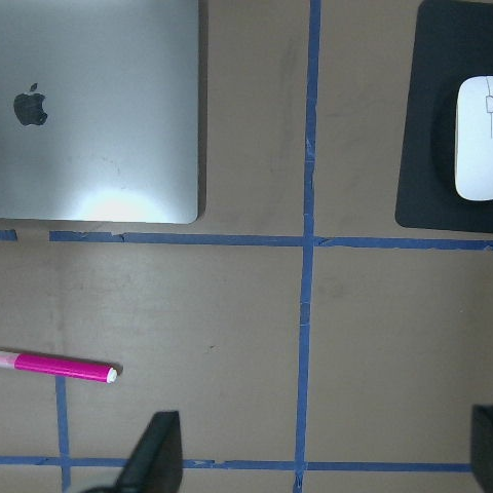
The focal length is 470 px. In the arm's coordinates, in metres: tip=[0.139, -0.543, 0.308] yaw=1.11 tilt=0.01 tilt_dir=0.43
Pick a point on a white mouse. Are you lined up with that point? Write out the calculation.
White mouse: at (488, 138)
Where the gripper would land: (299, 274)
Error right in the image ≈ 0.169 m
Error up in the image ≈ 0.127 m
Image right, in the arm's axes = (cos(yaw), sin(yaw)) = (cos(1.11), sin(1.11)) = (0.445, 0.896)
Image up, in the arm's axes = (-sin(yaw), cos(yaw)) = (-0.896, 0.445)
Move = error right * image right + error up * image up = 0.169 * (0.445, 0.896) + 0.127 * (-0.896, 0.445) = (-0.039, 0.208) m
Target = tip + move = (0.139, -0.543) + (-0.039, 0.208) = (0.100, -0.335) m
Length of the move = sqrt((-0.039)^2 + 0.208^2) = 0.212 m
Lined up (within 0.02 m)? 0.212 >= 0.02, so no
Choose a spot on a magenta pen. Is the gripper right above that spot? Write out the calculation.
Magenta pen: at (48, 363)
Where the gripper would land: (299, 274)
Error right in the image ≈ -0.251 m
Error up in the image ≈ -0.084 m
Image right, in the arm's axes = (cos(yaw), sin(yaw)) = (cos(1.11), sin(1.11)) = (0.445, 0.896)
Image up, in the arm's axes = (-sin(yaw), cos(yaw)) = (-0.896, 0.445)
Move = error right * image right + error up * image up = -0.251 * (0.445, 0.896) + (-0.084) * (-0.896, 0.445) = (-0.036, -0.262) m
Target = tip + move = (0.139, -0.543) + (-0.036, -0.262) = (0.103, -0.805) m
Length of the move = sqrt((-0.036)^2 + (-0.262)^2) = 0.264 m
Lined up (within 0.02 m)? 0.264 >= 0.02, so no
